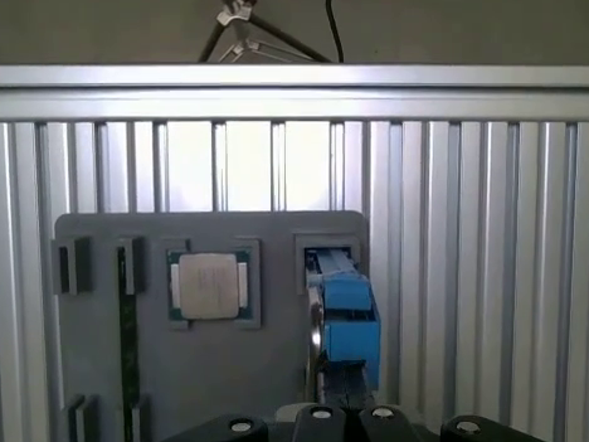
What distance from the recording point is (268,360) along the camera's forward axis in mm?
334

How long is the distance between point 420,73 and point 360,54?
0.83 metres

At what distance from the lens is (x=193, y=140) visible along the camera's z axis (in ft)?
1.10

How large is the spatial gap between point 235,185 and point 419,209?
0.12 metres

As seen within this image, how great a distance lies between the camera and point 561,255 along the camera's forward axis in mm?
343

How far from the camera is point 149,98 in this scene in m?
0.34

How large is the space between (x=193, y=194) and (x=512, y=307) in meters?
0.23

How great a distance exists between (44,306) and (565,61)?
1.19m

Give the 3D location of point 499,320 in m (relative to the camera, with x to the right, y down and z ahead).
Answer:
(0.142, 0.069, 0.342)

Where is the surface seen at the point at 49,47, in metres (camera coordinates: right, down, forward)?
(-0.551, -0.391, 1.127)

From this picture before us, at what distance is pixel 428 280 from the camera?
0.34 metres

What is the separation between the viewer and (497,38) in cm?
112.5

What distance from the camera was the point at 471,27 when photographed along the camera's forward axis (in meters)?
1.12

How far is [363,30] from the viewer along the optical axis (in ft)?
3.68

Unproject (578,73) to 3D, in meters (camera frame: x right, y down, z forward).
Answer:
(0.194, -0.101, 0.337)

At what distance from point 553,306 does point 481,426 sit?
0.28 metres

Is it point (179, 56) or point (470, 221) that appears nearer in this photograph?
point (470, 221)

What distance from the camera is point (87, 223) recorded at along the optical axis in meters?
0.33

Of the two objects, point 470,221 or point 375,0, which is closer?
point 470,221

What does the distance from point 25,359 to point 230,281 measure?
0.506ft

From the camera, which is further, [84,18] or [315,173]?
[84,18]
